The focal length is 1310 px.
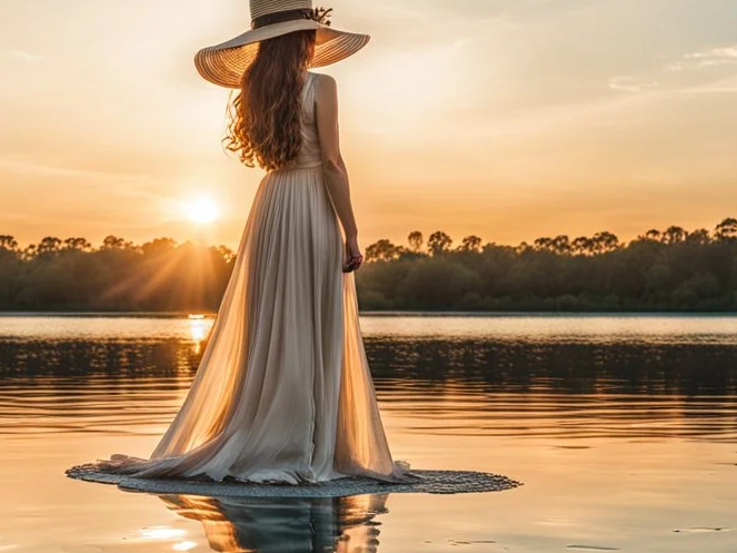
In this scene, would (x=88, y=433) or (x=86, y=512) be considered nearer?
(x=86, y=512)

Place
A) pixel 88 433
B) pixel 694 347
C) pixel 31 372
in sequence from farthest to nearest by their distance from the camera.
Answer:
pixel 694 347, pixel 31 372, pixel 88 433

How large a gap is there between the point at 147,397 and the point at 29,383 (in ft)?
10.7

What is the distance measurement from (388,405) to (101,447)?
588 cm

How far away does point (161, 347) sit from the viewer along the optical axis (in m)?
34.3

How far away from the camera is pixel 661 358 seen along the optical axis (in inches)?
1120

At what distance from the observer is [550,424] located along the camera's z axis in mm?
12632

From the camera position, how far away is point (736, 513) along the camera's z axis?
6.85m

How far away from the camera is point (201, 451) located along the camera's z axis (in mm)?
7940

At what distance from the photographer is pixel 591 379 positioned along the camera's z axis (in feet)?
66.6

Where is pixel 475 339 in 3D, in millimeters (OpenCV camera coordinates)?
(3397, 2034, 42069)

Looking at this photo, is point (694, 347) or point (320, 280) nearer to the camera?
point (320, 280)

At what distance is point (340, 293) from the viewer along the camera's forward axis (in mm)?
8222

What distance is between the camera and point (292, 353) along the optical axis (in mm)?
7998

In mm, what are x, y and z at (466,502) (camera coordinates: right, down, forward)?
(534, 1234, 7152)

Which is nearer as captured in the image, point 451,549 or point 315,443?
point 451,549

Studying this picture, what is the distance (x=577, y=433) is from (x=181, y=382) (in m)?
9.41

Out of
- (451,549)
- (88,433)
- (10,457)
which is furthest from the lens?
(88,433)

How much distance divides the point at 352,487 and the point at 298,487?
1.03ft

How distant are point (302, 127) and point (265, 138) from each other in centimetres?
25

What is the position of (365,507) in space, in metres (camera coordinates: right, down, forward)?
(-0.02, 1.22, 6.84)

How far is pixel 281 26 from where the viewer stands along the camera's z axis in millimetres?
8128

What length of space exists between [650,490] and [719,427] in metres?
4.95
